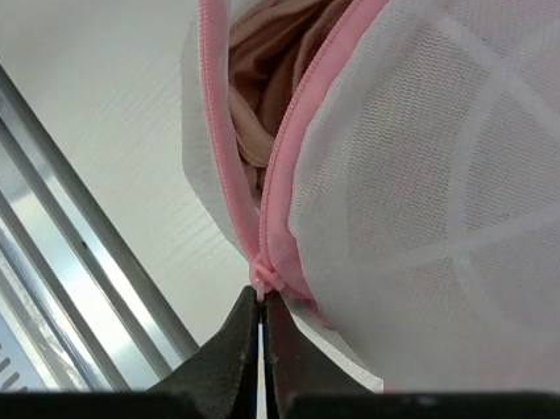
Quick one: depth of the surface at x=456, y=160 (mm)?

124 mm

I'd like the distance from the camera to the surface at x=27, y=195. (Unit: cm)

30.9 cm

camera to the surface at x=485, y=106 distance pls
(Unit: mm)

122 mm

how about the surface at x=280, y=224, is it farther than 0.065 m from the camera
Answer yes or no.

yes

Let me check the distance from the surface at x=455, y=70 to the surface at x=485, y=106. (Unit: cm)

1.2 cm

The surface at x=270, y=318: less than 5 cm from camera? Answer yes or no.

no

